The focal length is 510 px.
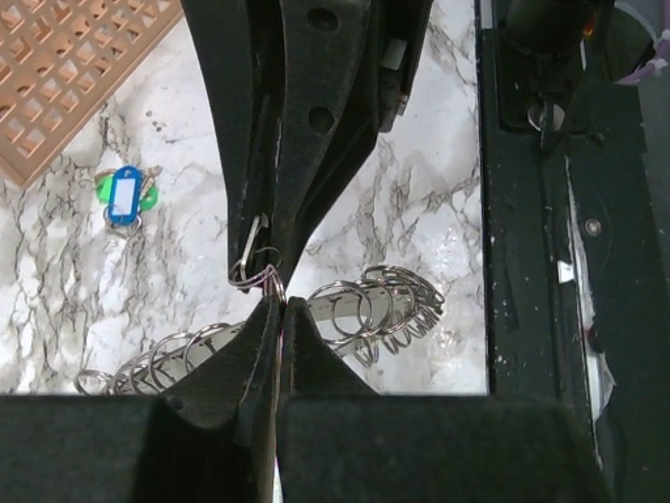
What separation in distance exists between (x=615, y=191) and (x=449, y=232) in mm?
133

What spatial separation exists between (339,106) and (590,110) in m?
0.358

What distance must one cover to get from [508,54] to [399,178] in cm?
15.2

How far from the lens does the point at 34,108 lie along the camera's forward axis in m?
0.362

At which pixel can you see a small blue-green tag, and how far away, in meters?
(123, 197), 0.380 meters

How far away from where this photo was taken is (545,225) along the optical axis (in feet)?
1.276

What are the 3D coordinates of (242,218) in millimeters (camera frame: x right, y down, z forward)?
(-32, -12, 177)

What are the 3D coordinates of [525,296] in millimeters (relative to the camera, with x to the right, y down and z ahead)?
(134, 32, 368)

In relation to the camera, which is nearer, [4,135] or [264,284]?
[264,284]

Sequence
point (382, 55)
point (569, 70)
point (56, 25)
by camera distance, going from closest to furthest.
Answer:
1. point (382, 55)
2. point (56, 25)
3. point (569, 70)

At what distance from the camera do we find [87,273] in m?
0.364

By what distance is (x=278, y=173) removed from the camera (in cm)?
16.4

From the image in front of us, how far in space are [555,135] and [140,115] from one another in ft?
1.090

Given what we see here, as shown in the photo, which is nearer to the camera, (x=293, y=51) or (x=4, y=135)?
(x=293, y=51)

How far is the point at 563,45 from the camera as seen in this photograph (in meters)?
0.422

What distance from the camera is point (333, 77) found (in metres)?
0.136

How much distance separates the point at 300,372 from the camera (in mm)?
90

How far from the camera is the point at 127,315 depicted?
353 millimetres
